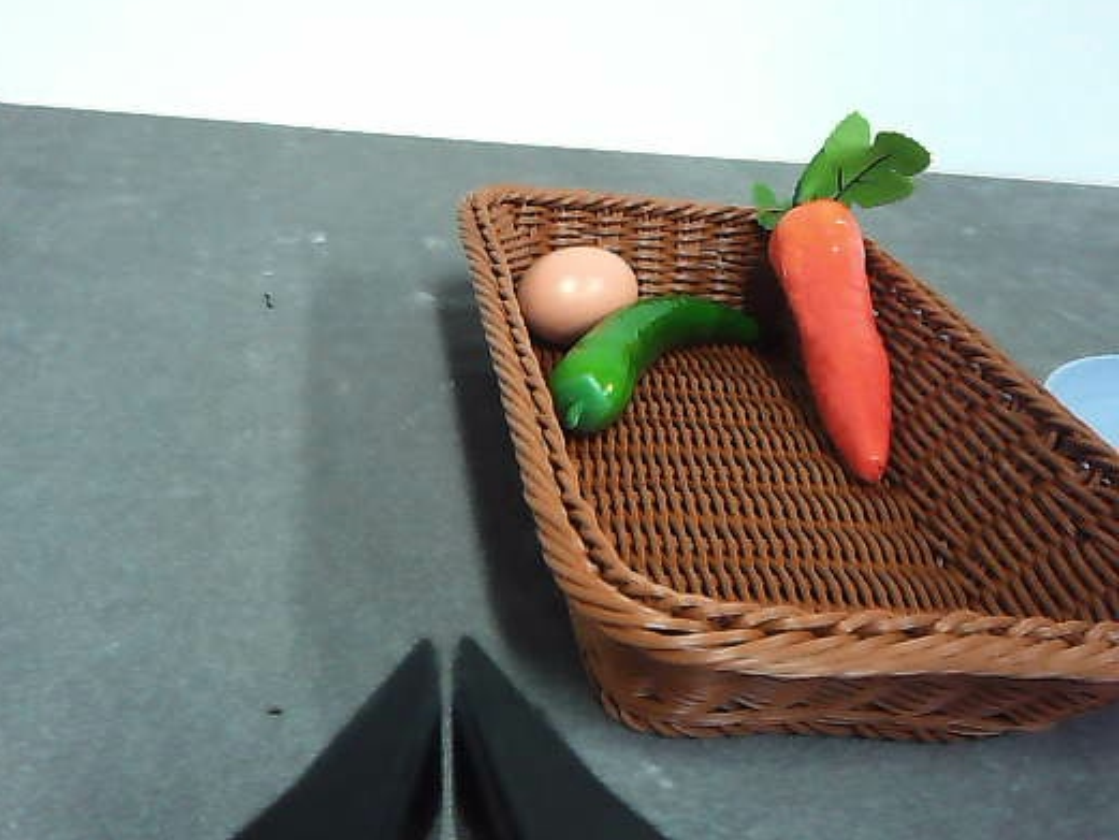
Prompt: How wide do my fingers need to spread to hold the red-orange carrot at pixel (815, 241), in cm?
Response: 3.1 cm

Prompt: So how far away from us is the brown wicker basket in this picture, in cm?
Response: 35.3 cm

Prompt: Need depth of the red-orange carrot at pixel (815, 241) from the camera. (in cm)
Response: 43.2 cm

